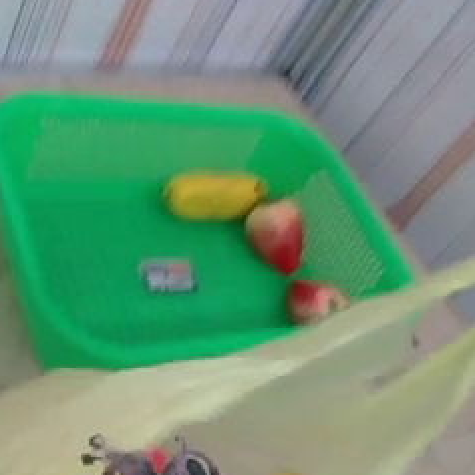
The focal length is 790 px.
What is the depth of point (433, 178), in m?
0.960
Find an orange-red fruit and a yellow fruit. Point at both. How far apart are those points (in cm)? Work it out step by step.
Orange-red fruit: at (274, 230), depth ~ 76.3 cm
Yellow fruit: at (200, 196), depth ~ 76.2 cm
Offset across the image ~ 8.0 cm
Depth offset = 76.3 - 76.2 = 0.1 cm
Distance = sqrt(offset across the image**2 + depth offset**2) = sqrt(8.0**2 + 0.1**2) = 8.0 cm
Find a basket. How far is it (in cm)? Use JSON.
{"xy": [83, 166], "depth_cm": 72.8}
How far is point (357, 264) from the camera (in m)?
0.757
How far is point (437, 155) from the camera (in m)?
0.954
